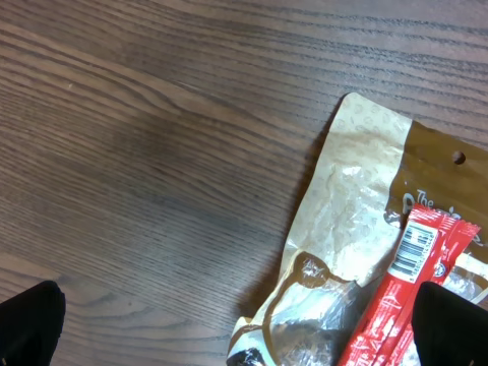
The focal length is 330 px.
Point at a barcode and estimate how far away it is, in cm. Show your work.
Location: (418, 240)
Edges: (401, 279), (423, 226)
Apparent size = sqrt((423 - 401)**2 + (279 - 226)**2) = 57 px
Real size ~ 3.2 cm
Distance from the camera = focal length * real size / apparent size = 330 * 3.2 / 57 = 18.5 cm
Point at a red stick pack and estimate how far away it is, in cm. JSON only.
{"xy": [438, 235], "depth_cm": 17.5}
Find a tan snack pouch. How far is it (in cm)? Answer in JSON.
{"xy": [392, 164], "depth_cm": 19.3}
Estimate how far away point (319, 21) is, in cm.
18.7
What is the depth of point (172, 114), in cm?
20.9
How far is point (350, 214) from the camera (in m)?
0.20
